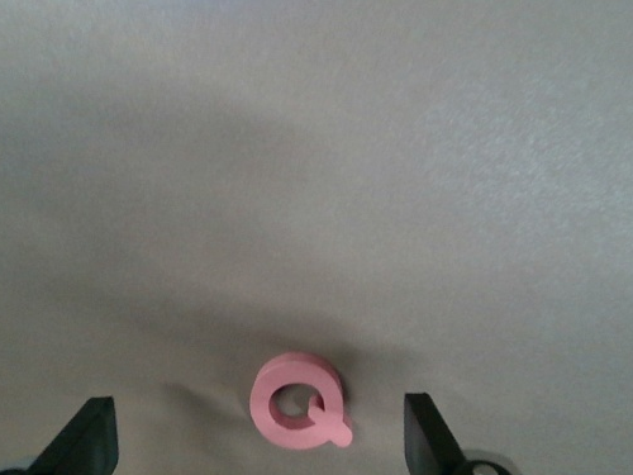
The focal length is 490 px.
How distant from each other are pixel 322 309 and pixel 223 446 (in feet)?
0.209

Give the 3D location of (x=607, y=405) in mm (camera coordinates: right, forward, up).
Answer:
(102, 178, -59)

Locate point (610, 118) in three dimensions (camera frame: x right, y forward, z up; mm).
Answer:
(95, 160, 39)

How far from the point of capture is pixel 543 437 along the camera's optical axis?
18.0 cm

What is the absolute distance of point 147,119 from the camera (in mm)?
159

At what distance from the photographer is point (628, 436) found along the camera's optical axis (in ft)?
0.590

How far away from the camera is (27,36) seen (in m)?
0.154

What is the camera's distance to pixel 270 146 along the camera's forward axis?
0.161 metres

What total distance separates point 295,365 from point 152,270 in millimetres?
59

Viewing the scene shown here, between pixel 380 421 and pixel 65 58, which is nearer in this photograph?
pixel 65 58

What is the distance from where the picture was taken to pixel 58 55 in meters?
0.155

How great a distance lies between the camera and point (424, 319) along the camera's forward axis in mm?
172

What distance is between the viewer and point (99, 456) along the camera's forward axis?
0.134 metres

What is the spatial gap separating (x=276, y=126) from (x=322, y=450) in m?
0.117

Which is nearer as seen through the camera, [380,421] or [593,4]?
[593,4]

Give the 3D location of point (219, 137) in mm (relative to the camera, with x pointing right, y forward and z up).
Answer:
(-32, 160, 33)

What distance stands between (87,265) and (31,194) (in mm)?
31

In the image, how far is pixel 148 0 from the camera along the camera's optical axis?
15.2 centimetres

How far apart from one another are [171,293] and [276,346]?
4.1cm

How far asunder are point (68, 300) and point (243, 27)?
112 millimetres
